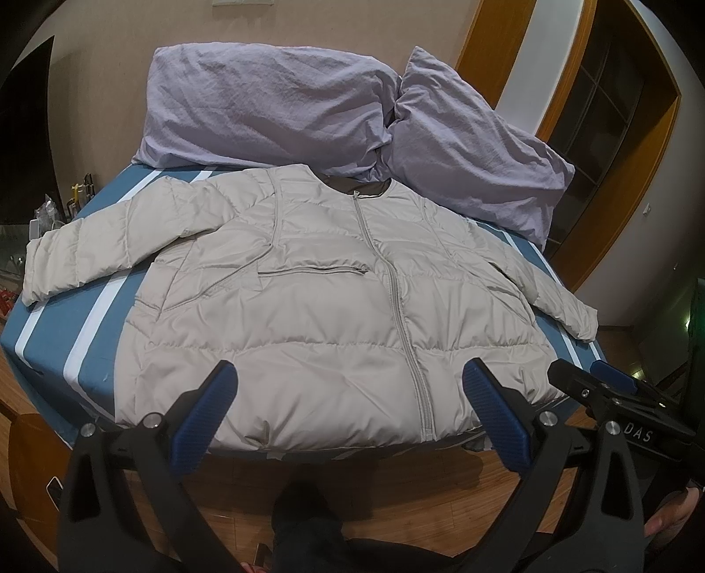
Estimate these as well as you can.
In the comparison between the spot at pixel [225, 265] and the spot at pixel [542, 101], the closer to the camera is the spot at pixel [225, 265].
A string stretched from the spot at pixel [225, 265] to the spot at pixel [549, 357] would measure 0.404 metres.
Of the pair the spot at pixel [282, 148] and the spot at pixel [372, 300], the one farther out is the spot at pixel [282, 148].
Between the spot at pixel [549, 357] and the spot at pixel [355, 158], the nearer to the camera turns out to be the spot at pixel [549, 357].
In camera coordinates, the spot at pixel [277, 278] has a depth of 0.282 metres.
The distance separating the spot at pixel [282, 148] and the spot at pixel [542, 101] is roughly 0.828 metres.
